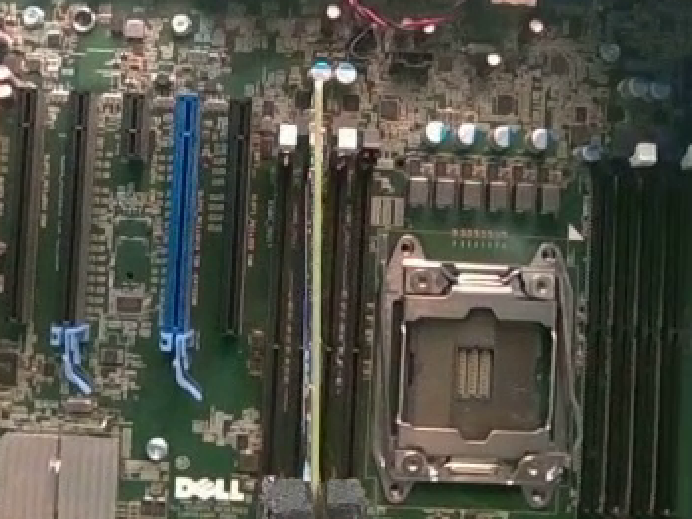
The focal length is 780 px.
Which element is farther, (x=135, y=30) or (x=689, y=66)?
(x=689, y=66)

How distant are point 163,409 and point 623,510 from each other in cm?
18.2

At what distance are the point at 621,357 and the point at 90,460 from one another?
20.8 cm

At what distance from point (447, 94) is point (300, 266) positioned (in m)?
0.09

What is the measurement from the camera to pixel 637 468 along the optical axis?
0.32 m

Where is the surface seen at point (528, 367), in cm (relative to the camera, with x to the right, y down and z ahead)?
(7.0, 4.1, 31.4)

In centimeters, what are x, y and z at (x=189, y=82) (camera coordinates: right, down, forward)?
(-6.1, -7.0, 29.8)

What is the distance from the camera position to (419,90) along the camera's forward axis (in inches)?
12.10

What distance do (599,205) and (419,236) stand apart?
7.3 centimetres

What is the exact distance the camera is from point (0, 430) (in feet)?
0.97

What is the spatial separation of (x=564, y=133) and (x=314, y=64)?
0.10 metres

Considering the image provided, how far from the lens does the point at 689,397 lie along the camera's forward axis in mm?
323

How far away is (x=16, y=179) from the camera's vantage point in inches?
11.14

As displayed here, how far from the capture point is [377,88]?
1.004 feet

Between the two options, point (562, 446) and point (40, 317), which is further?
point (562, 446)

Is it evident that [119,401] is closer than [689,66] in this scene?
Yes

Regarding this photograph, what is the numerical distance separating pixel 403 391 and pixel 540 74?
136 mm

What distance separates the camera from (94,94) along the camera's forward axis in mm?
293

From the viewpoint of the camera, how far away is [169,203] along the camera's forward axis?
11.76 inches

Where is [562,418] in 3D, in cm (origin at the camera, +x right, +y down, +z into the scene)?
(8.3, 6.1, 31.6)

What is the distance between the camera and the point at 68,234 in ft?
0.94
